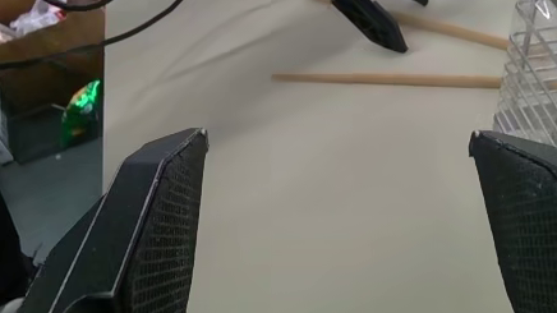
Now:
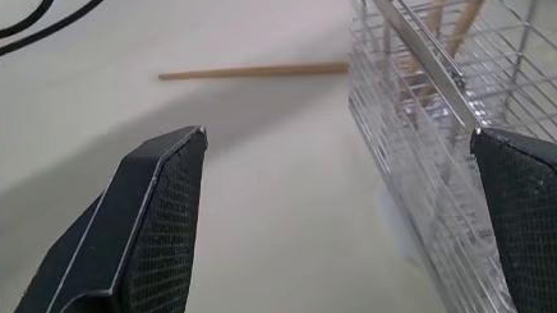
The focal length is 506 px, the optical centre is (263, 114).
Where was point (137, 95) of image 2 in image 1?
[252, 94]
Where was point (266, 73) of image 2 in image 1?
[391, 82]
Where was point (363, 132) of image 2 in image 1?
hidden
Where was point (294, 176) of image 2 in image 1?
[421, 202]
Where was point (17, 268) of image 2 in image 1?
hidden
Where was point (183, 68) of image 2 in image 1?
[301, 69]
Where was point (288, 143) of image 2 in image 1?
[414, 163]
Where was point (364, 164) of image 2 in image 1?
hidden
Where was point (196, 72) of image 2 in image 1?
[314, 75]
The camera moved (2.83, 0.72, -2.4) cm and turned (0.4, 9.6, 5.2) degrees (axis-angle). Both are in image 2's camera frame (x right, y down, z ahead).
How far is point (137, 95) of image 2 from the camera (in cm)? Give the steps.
Same point in image 1: (252, 94)
Lens distortion: small
Without the rotation = (252, 94) rotated by (-0.4, -9.6, -5.2) degrees = (165, 102)
Shift in x = 165 - 137 = 28 px
Pixels from centre = 165 - 263 = -98 px
Depth = (focal length * move right - pixels from centre * move ahead) / shift = (506 * 2.83 - (-98) * (-2.4)) / 28 = (1431.98 - 235.2) / 28 = 1196.78 / 28 = 42.7 cm
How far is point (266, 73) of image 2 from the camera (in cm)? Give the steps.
Same point in image 1: (391, 82)
Lens distortion: small
Without the rotation = (391, 82) rotated by (-0.4, -9.6, -5.2) degrees = (301, 79)
Shift in x = 301 - 266 = 35 px
Pixels from centre = 301 - 263 = 38 px
Depth = (focal length * move right - pixels from centre * move ahead) / shift = (506 * 2.83 - 38 * (-2.4)) / 35 = (1431.98 - (-91.2)) / 35 = 1523.18 / 35 = 43.5 cm
